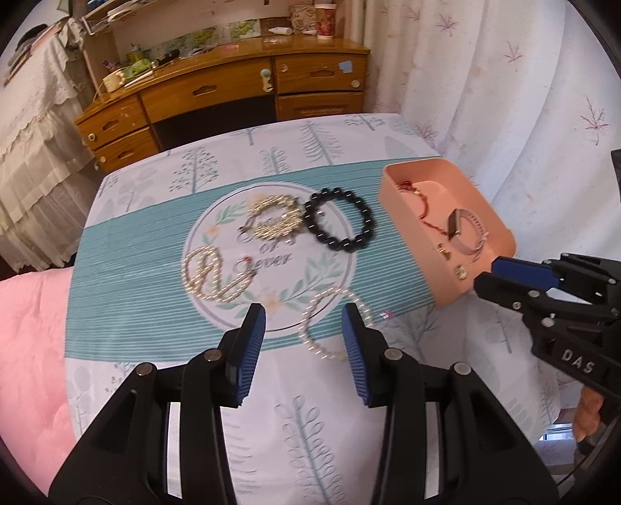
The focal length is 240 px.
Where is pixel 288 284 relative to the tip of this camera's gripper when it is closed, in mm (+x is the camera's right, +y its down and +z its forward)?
(-16, 6, 116)

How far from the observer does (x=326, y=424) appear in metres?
0.170

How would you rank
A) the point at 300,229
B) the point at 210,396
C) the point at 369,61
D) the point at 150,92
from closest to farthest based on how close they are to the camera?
the point at 210,396
the point at 300,229
the point at 150,92
the point at 369,61

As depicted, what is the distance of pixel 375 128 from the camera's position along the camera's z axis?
407mm

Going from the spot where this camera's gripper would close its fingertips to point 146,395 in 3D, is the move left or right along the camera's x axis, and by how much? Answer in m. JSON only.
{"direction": "left", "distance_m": 0.050}

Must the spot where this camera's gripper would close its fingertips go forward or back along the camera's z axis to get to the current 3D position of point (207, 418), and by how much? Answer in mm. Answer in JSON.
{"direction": "back", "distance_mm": 83}

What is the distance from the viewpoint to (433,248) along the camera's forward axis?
0.703 feet

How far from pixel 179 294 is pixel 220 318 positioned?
0.061 metres

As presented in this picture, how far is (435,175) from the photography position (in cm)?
31.3

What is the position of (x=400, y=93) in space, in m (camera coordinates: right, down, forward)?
(0.323, -0.509, 0.633)

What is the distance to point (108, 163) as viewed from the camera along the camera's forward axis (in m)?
0.748

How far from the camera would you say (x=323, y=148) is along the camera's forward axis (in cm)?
36.8

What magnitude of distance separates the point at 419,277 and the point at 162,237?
0.327m

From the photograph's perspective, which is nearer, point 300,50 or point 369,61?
point 300,50

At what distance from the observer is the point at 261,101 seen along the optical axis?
755mm

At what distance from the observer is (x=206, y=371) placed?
6.6cm

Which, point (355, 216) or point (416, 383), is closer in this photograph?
point (416, 383)

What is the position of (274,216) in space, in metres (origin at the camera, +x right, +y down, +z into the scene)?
(-0.037, -0.036, 0.294)

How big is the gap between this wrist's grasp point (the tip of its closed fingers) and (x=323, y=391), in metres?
0.115

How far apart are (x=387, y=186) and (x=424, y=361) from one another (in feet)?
0.661

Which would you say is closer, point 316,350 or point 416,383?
point 416,383

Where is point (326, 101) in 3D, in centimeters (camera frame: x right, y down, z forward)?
(8.5, -55.3, 79.9)

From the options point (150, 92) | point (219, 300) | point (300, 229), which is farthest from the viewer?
point (150, 92)

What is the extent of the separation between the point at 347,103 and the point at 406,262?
81.0 centimetres

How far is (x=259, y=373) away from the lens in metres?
0.197

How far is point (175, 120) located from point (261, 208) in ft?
2.448

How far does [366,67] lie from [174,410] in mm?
1045
